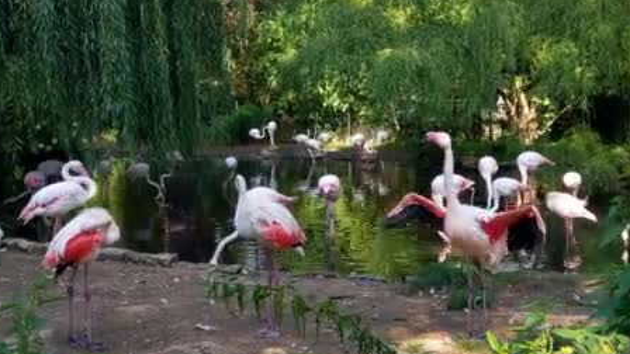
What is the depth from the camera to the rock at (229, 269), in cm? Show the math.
Opposite edges: (213, 268), (244, 269)
Physical span across the line of sight ≈ 27.9 cm
Apparent span = √((244 - 213)² + (269 - 268)²) = 31 px
Focal length ≈ 850 px
Depth = focal length × physical span / apparent span = 850 × 27.9 / 31 = 765.0 cm
